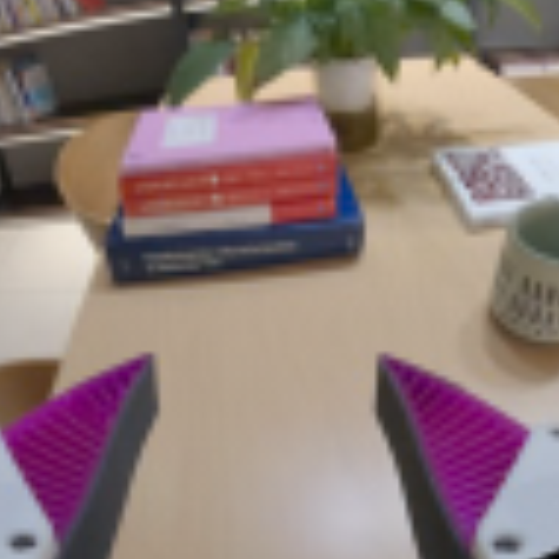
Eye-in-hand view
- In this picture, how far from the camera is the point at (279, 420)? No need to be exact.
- about 15 in
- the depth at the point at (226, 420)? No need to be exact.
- about 15 in
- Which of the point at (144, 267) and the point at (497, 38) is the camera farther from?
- the point at (497, 38)
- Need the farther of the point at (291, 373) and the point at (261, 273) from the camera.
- the point at (261, 273)
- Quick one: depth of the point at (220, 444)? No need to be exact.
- about 14 in
